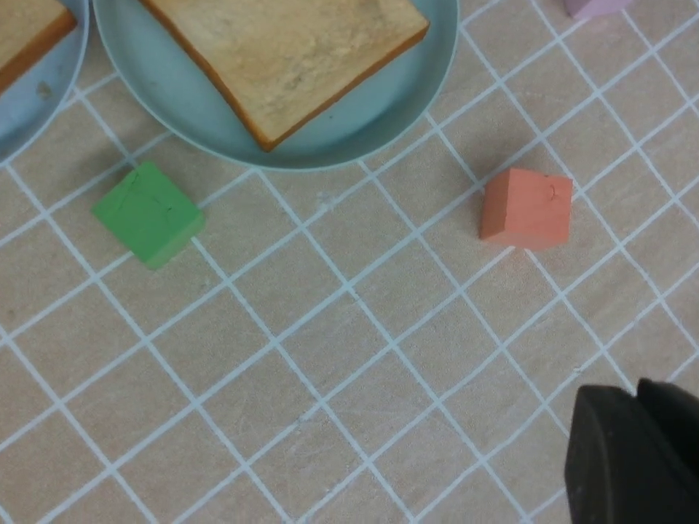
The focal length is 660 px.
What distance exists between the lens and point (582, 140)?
0.382 meters

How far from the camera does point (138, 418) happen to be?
324mm

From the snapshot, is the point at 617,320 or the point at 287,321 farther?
the point at 617,320

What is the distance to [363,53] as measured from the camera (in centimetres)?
34.8

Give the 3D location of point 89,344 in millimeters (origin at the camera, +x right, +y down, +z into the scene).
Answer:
(-126, 40, 325)

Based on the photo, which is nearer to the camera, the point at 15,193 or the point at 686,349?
the point at 15,193

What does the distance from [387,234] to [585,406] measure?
250 millimetres

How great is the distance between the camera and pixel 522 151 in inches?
14.80

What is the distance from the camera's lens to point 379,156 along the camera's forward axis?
1.185 feet

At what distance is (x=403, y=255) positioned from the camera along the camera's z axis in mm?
355

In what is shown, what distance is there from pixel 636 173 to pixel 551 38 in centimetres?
9.5

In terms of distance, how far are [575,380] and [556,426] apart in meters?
0.027

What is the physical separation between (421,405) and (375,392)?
0.026 m

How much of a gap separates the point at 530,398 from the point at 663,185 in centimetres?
15.3

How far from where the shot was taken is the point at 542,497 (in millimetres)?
351

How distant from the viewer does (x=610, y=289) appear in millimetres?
374

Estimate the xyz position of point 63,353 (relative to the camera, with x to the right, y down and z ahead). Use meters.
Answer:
(-0.137, 0.044, 0.322)

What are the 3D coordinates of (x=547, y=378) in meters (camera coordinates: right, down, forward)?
(0.110, 0.065, 0.360)

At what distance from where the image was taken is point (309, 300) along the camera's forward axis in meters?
0.345

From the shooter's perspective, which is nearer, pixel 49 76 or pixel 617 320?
pixel 49 76

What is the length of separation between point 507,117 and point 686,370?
180mm
